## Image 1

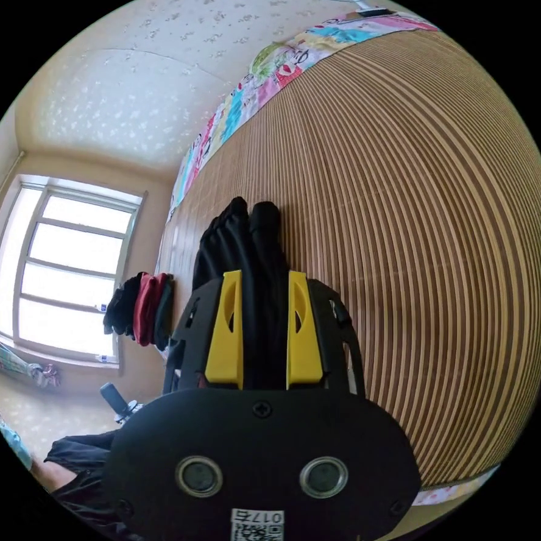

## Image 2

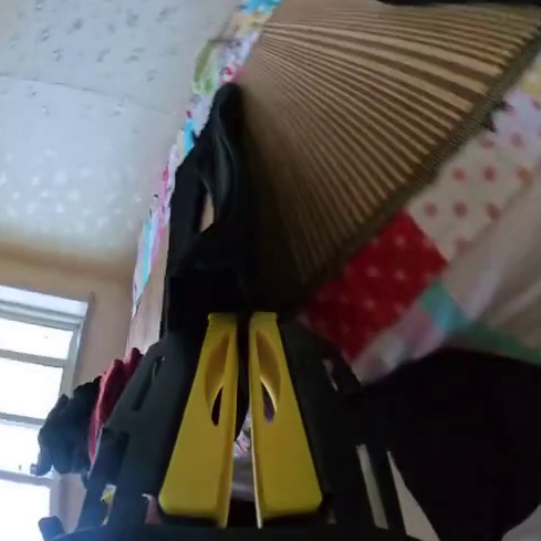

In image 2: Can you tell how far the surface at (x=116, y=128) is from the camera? About 4.8 ft.
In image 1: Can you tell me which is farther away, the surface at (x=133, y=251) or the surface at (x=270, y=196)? The surface at (x=133, y=251).
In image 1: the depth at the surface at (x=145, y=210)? About 4.7 ft.
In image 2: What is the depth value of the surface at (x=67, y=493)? About 4.0 ft.
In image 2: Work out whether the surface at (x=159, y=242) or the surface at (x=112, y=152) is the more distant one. The surface at (x=112, y=152).
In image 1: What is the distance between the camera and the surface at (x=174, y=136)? About 3.6 ft.
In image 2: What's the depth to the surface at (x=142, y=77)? About 4.2 ft.
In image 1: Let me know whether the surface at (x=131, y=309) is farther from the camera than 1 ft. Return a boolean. True
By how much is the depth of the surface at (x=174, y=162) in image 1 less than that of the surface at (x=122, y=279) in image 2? 2.6 ft.
